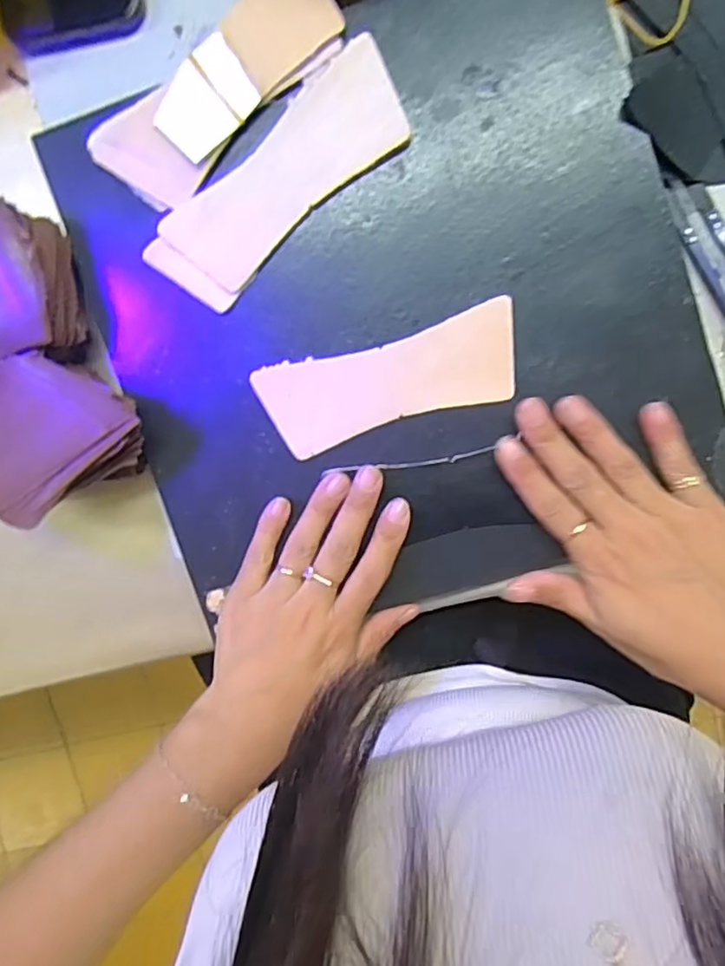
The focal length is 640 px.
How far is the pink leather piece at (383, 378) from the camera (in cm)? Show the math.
Endpoints: (269, 418), (513, 345)
True size ~ 13.8 cm
Size in pixels = sqrt((513 - 269)**2 + (418 - 345)**2) = 255 px
Depth = focal length * true size / size in pixels = 640 * 13.8 / 255 = 34.6 cm
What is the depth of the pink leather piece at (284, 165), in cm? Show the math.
Endpoints: (171, 280), (390, 77)
True size ~ 15.5 cm
Size in pixels = sqrt((390 - 171)**2 + (280 - 77)**2) = 299 px
Depth = focal length * true size / size in pixels = 640 * 15.5 / 299 = 33.2 cm
